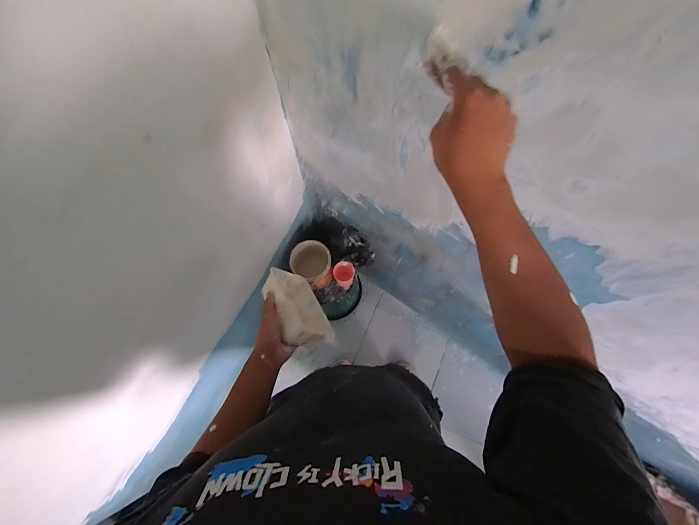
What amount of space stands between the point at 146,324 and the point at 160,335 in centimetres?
5.2

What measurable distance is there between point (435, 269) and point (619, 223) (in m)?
0.569

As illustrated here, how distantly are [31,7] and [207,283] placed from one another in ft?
1.867

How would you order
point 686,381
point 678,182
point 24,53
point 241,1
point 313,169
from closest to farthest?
1. point 24,53
2. point 678,182
3. point 241,1
4. point 686,381
5. point 313,169

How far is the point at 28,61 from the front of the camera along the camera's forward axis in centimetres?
30.2

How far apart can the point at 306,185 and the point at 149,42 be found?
0.723 m

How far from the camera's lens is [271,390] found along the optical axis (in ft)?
1.854

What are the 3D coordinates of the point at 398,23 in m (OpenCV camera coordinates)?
(0.068, -0.330, 0.422)

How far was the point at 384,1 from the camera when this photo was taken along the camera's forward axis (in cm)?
40.7

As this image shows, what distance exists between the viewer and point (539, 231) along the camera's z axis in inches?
22.18

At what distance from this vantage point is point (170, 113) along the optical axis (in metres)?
0.514

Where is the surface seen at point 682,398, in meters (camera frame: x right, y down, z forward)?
(0.777, 0.317, 0.714)

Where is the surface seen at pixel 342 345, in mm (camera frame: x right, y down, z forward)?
(-34, 420, 1546)

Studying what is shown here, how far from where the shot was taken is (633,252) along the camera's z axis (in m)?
0.479

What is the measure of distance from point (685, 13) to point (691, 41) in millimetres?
23

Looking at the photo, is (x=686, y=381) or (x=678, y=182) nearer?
(x=678, y=182)

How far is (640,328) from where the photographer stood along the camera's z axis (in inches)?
25.19

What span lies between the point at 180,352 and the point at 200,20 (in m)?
0.700

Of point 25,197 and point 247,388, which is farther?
point 247,388

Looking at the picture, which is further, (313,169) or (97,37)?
(313,169)

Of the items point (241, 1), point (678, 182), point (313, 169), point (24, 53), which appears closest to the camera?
point (24, 53)

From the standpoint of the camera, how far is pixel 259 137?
0.735 metres

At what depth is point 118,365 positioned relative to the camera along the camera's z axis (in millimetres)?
612
